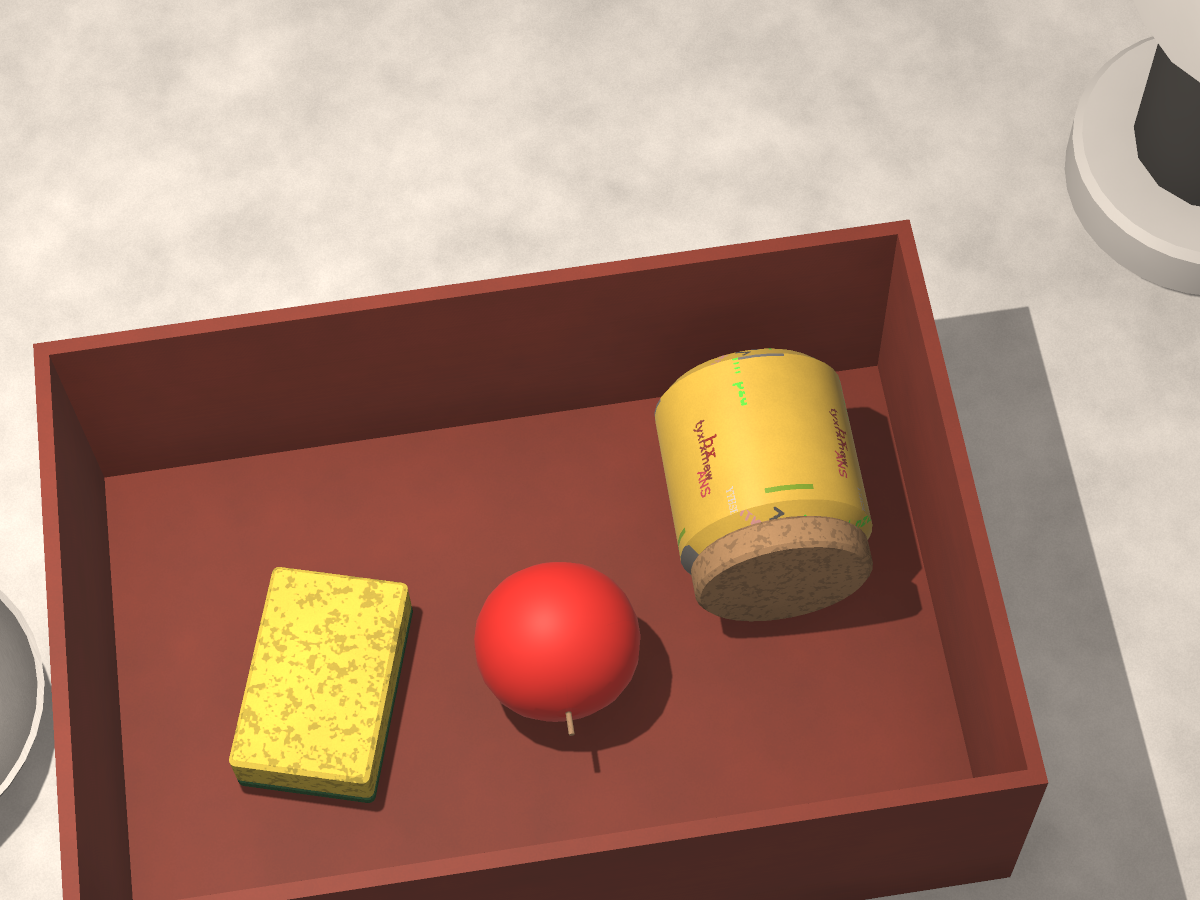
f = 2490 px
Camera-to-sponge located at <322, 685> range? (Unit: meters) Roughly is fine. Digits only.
1.08
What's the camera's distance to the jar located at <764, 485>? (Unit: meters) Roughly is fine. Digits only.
1.06
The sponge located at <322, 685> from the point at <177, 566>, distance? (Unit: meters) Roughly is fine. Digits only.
0.11
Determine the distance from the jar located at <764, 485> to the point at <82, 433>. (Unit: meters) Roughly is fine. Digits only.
0.31
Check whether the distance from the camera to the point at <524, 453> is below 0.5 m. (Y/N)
N.
